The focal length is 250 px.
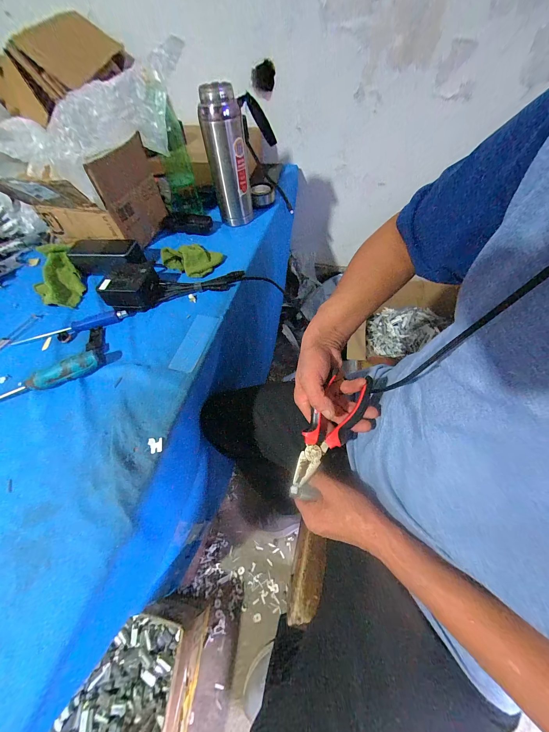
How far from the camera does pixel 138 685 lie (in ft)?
1.962

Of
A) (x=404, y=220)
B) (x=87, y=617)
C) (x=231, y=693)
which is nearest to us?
(x=87, y=617)

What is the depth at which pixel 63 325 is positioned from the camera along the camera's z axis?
44.0 cm

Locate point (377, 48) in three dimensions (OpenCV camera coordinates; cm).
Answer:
(21.8, -67.2, 53.6)

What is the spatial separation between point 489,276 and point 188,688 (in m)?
0.964

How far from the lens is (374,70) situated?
0.565 meters

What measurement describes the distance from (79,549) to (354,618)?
412 mm

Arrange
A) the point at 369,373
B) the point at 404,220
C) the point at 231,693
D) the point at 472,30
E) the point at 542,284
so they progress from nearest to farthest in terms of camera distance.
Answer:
the point at 542,284
the point at 404,220
the point at 369,373
the point at 472,30
the point at 231,693

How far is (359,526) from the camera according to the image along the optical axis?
11.16 inches

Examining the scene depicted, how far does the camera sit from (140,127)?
17.60 inches

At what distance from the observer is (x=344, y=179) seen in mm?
751

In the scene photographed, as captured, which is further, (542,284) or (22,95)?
(22,95)

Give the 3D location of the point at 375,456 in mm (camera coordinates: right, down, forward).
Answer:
(126, 113, 315)

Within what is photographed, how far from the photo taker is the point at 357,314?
14.25 inches

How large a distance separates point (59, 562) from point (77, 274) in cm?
48.7

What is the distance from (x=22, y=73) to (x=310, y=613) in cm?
112.8

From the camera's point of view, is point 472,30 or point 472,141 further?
point 472,141

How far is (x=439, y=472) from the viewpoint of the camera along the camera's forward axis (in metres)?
0.251

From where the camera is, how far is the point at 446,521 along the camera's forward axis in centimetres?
24.3

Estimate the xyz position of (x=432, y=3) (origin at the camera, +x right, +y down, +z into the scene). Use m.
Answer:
(0.310, -0.711, 0.497)

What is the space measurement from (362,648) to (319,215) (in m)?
0.993

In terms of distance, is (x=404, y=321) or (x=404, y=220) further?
(x=404, y=321)

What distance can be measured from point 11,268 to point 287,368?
80.2cm
